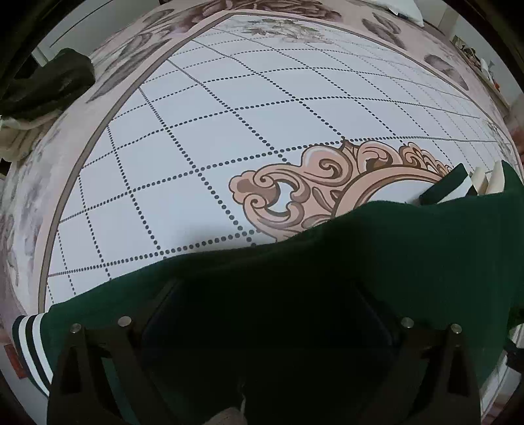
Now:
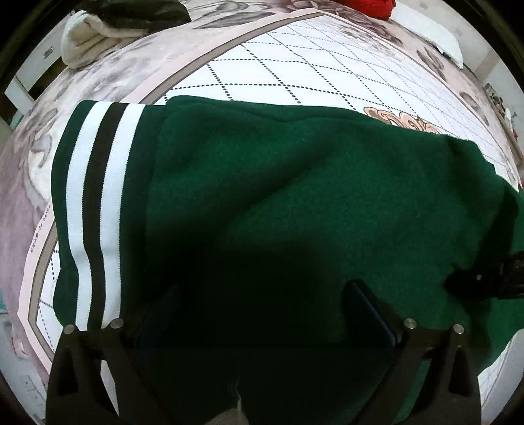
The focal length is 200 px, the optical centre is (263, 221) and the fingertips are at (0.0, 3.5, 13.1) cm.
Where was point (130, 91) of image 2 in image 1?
[42, 219]
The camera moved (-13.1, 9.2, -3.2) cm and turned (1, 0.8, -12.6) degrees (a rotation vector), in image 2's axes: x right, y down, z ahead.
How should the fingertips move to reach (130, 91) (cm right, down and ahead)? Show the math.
Match in image 1: (42, 219)
Lens distortion: too large to triangulate
Estimated depth ≈ 15.7 cm
Right of the camera ≈ -15.4 cm
Down from the camera ≈ -15.2 cm
Offset = (right, down, depth) − fingertips = (-15.4, -15.2, 15.7) − (0.0, 3.5, 13.1) = (-15.4, -18.7, 2.6) cm
Would closing now pinch that exact spot? no
